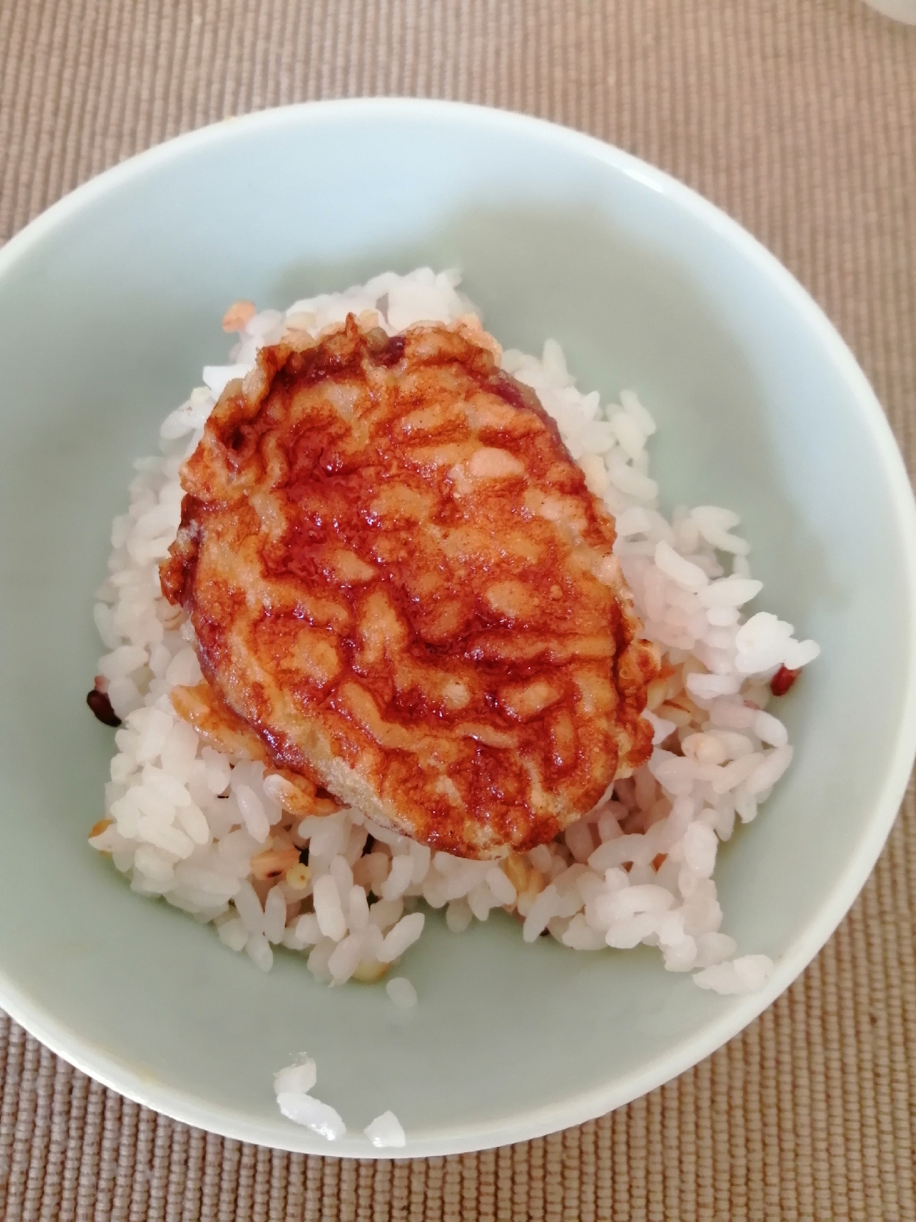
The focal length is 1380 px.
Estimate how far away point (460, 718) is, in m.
0.190
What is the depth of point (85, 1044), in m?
0.176
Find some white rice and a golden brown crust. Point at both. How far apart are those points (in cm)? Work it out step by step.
White rice: pixel (384, 885), depth: about 21.1 cm
Golden brown crust: pixel (411, 587), depth: about 19.4 cm
Difference in the image plane: about 4.5 cm
Depth difference = 21.1 - 19.4 = 1.7 cm
Distance = sqrt(difference in the image plane^2 + depth difference^2) = sqrt(4.5^2 + 1.7^2) = 4.8 cm
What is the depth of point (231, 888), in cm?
20.6
